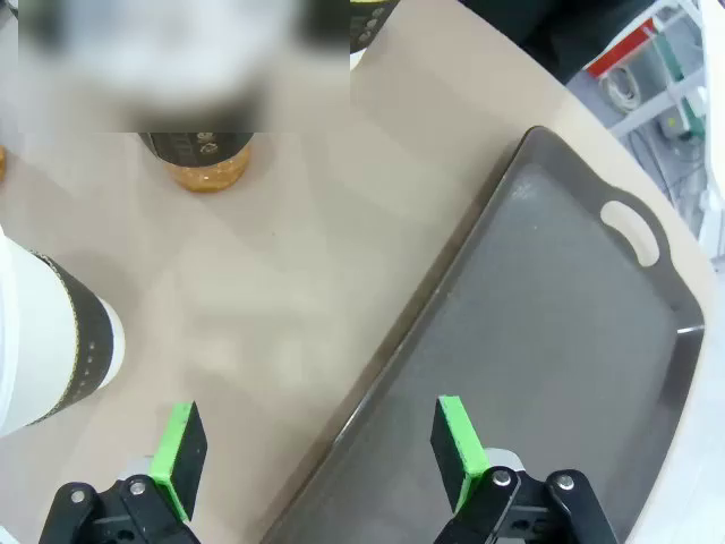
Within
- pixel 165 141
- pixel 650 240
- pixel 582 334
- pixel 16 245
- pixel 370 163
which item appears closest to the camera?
pixel 16 245

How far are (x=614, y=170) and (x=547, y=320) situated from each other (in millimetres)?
187

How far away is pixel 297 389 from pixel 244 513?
0.089 meters

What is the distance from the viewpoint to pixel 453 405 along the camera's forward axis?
123 millimetres

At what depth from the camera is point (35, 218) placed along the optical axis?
211 mm

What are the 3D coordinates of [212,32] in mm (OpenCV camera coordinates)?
(-46, -76, 103)

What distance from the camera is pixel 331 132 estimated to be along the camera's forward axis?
0.895ft

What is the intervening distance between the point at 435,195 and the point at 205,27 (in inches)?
8.27

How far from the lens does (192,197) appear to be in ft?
0.794

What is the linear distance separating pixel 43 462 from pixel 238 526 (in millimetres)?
137

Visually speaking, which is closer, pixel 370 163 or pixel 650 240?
pixel 370 163

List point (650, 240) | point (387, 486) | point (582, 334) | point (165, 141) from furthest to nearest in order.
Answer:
point (650, 240)
point (582, 334)
point (387, 486)
point (165, 141)

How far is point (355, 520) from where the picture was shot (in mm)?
234

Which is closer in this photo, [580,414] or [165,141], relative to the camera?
[165,141]

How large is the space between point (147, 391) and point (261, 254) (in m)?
0.110

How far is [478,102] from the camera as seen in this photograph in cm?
31.1

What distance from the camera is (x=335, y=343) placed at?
0.824 ft

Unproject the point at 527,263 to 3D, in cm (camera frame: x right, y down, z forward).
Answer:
(12.5, -1.4, 29.5)

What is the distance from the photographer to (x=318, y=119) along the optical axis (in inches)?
10.70

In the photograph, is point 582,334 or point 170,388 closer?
point 170,388

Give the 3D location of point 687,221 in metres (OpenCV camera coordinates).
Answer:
(1.883, -0.354, 1.832)

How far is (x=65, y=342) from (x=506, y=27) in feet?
1.717

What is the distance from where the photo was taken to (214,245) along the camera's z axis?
0.241 metres
